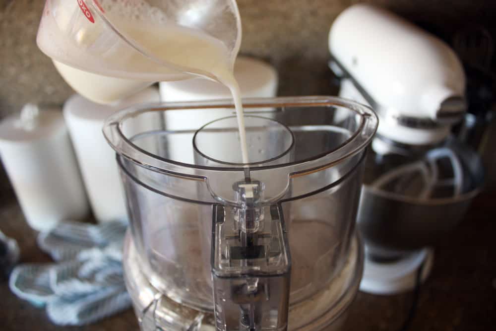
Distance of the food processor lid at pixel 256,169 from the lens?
21.7 inches
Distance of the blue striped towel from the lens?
32.2 inches
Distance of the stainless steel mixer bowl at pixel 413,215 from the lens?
29.7 inches
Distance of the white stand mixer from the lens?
28.9 inches
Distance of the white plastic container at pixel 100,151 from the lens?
32.5 inches
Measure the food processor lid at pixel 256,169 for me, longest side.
9.3 inches
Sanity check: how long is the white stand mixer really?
13.1 inches
